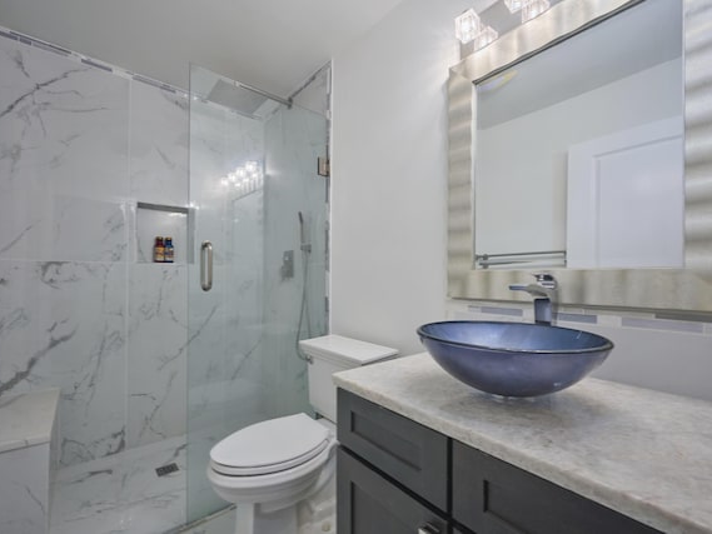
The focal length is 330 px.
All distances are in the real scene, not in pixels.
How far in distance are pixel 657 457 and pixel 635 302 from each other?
471mm

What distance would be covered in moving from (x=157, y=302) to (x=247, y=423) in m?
1.03

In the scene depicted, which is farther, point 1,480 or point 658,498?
point 1,480

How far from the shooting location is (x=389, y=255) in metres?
1.59

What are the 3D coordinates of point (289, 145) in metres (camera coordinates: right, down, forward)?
(-0.43, -0.77, 2.11)

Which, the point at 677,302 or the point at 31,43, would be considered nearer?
the point at 677,302

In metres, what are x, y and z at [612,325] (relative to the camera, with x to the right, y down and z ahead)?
(0.69, 0.16, 0.90)

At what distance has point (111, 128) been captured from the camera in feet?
6.83

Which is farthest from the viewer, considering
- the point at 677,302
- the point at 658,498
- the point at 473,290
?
the point at 473,290

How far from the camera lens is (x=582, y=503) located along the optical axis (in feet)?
1.52

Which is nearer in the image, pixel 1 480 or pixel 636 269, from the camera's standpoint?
pixel 636 269

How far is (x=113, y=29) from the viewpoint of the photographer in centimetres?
176

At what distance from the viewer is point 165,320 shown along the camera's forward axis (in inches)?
88.6

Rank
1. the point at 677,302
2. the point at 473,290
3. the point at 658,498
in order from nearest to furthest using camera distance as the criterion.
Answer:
1. the point at 658,498
2. the point at 677,302
3. the point at 473,290

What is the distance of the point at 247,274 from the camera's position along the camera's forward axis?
1984mm

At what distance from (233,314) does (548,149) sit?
1718 mm

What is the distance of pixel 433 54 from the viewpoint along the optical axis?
139 centimetres

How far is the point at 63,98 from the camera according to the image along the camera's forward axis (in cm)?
194

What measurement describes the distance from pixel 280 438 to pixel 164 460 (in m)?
1.26

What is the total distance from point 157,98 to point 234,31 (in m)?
0.89

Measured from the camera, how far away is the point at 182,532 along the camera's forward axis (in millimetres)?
1525

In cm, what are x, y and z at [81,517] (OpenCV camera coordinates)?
(-133, 121, 158)

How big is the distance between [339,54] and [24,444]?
238 cm
